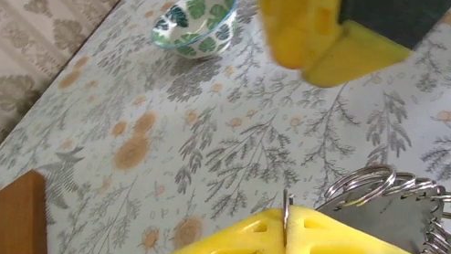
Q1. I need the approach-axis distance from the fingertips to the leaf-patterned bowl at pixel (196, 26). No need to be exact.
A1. About 43 centimetres

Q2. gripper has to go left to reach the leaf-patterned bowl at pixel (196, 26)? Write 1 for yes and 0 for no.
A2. 1

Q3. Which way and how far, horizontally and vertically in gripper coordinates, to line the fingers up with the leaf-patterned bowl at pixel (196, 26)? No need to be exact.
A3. Left 12 centimetres, then down 6 centimetres

